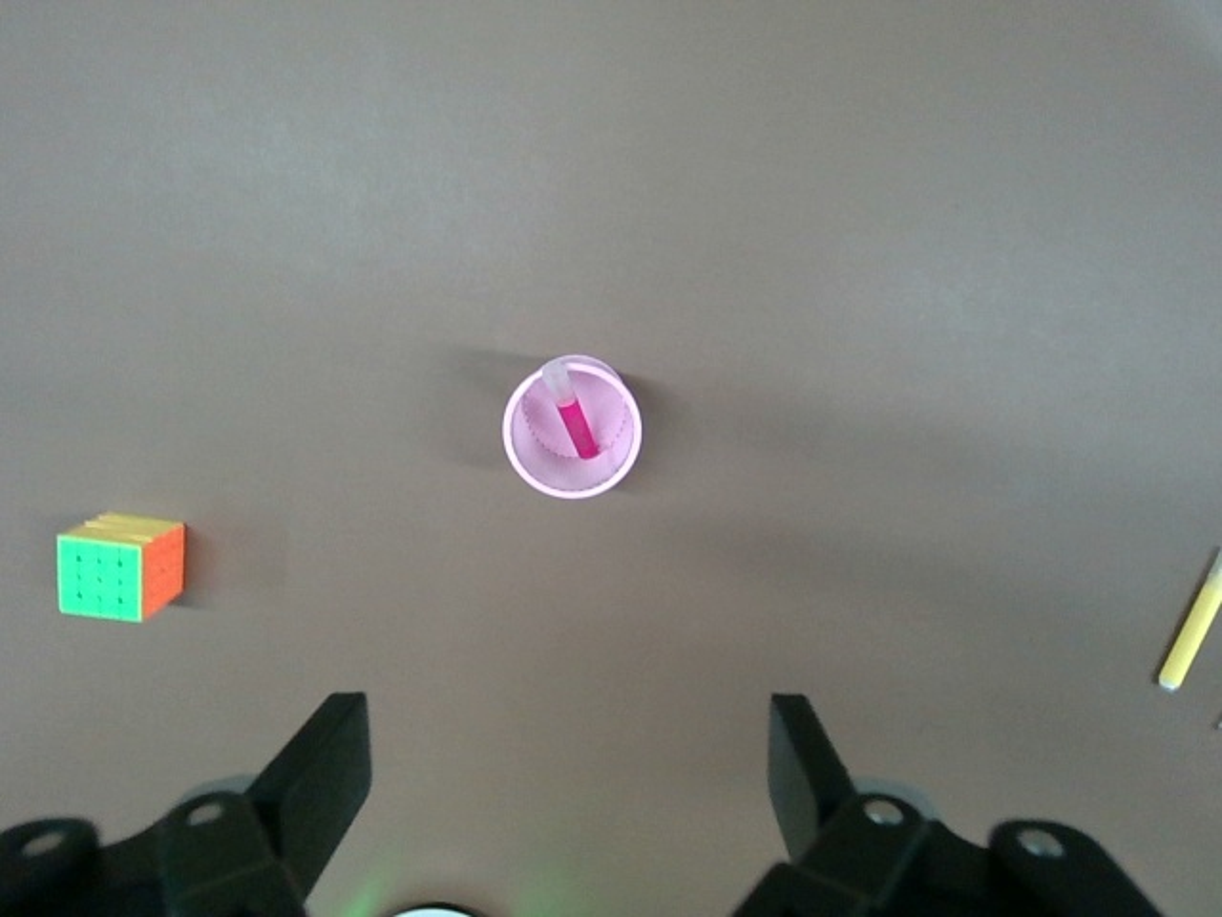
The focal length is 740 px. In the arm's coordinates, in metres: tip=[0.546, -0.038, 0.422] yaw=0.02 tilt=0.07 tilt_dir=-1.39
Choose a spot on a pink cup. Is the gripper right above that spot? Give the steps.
Pink cup: pixel (541, 449)
Going straight down, the gripper lands at: (595, 474)
Offset right in the image ≈ -0.042 m
Offset up in the image ≈ 0.011 m
Image right, in the arm's axes = (cos(yaw), sin(yaw)) = (cos(0.02), sin(0.02)) = (1.000, 0.020)
Image up, in the arm's axes = (-sin(yaw), cos(yaw)) = (-0.020, 1.000)
Move = offset right · image right + offset up · image up = -0.042 · (1.000, 0.020) + 0.011 · (-0.020, 1.000) = (-0.042, 0.010) m
New position = tip + move = (0.546, -0.038) + (-0.042, 0.010) = (0.504, -0.028) m
Length of the move = √((-0.042)² + 0.010²) = 0.043 m
Lined up (within 0.02 m)? 0.043 ≥ 0.02, so no
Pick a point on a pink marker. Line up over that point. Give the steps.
Pink marker: pixel (558, 381)
Going straight down, the gripper lands at: (595, 474)
Offset right in the image ≈ -0.021 m
Offset up in the image ≈ 0.066 m
Image right, in the arm's axes = (cos(yaw), sin(yaw)) = (cos(0.02), sin(0.02)) = (1.000, 0.020)
Image up, in the arm's axes = (-sin(yaw), cos(yaw)) = (-0.020, 1.000)
Move = offset right · image right + offset up · image up = -0.021 · (1.000, 0.020) + 0.066 · (-0.020, 1.000) = (-0.022, 0.066) m
New position = tip + move = (0.546, -0.038) + (-0.022, 0.066) = (0.524, 0.028) m
Length of the move = √((-0.022)² + 0.066²) = 0.070 m
Lined up before moving (within 0.02 m)? 0.070 ≥ 0.02, so no
